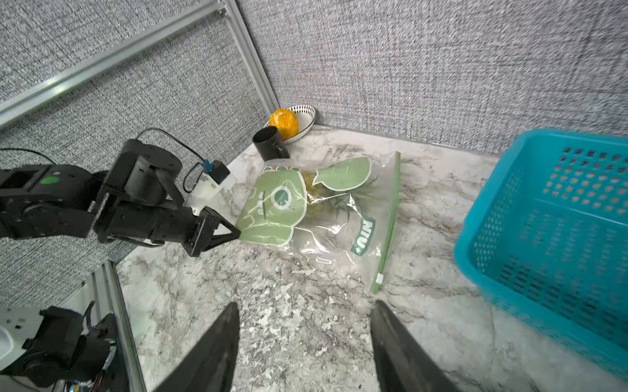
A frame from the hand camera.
The correct sideways move for the gripper to line up with the white slider at x=379, y=278 is to the right.
The gripper backs away from the zip-top bag at x=339, y=234 by moving to the left.
